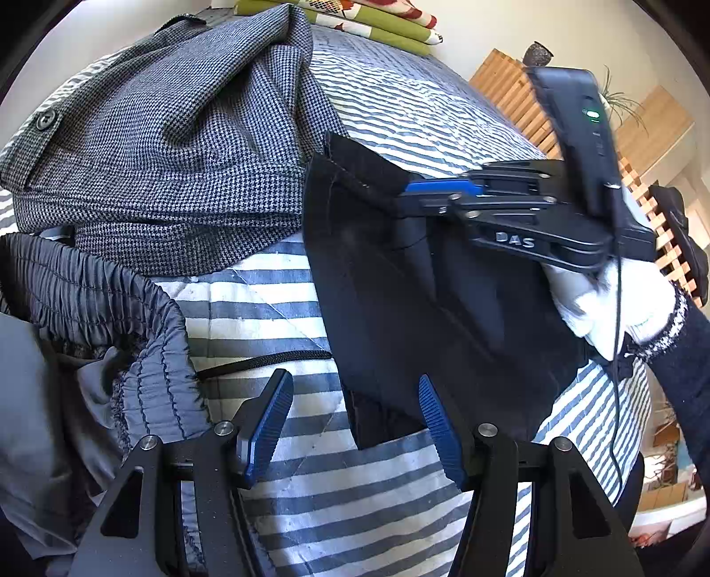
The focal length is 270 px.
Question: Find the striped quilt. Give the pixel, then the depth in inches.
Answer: (355, 511), 4.2 inches

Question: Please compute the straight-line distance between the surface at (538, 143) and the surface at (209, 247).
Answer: 45.0 inches

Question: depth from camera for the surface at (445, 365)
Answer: 6.2 inches

